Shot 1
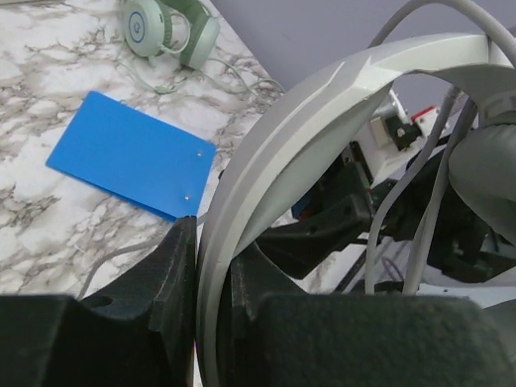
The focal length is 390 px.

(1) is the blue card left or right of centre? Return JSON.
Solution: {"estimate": "left"}
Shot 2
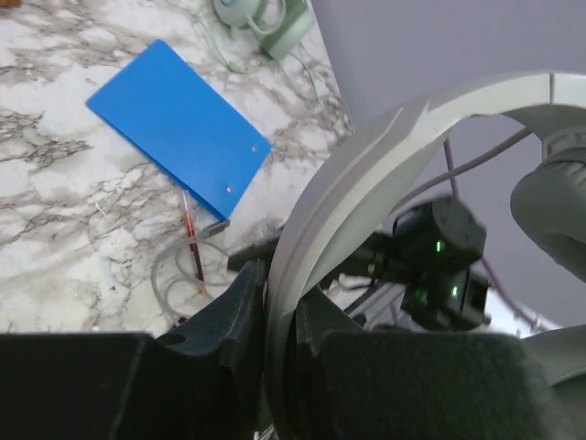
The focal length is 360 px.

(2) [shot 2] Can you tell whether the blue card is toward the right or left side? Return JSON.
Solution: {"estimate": "left"}
